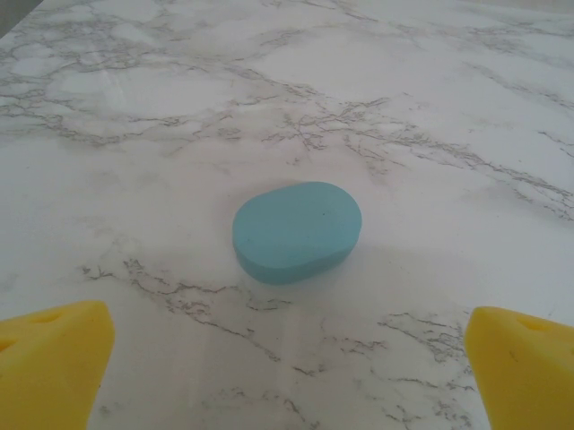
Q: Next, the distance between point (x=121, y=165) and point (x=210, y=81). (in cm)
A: 9.1
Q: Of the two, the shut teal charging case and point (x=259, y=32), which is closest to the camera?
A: shut teal charging case
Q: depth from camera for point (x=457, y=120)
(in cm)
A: 24.1
